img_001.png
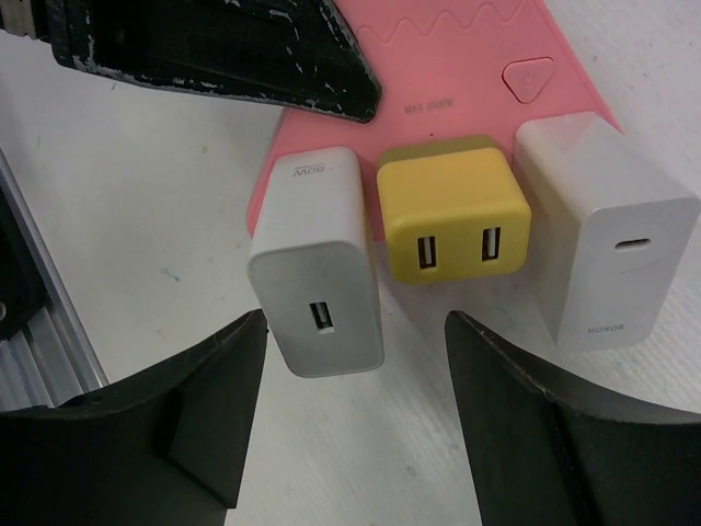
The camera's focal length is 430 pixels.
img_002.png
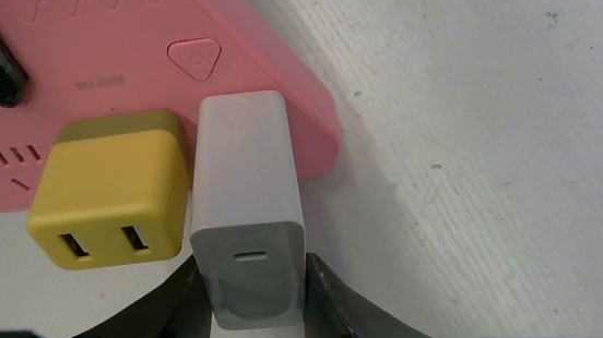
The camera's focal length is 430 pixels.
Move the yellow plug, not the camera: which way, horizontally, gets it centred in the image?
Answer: right
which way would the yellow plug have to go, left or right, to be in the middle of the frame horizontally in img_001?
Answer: left
